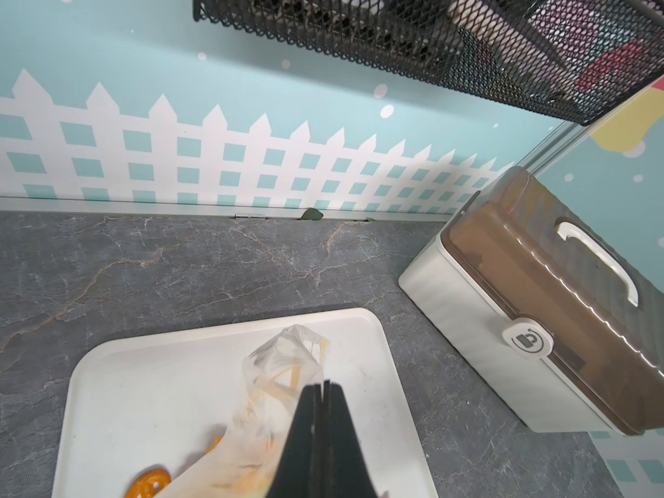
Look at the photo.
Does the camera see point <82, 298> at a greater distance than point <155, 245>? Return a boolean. False
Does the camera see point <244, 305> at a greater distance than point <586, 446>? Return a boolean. False
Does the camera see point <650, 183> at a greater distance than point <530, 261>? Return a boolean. True
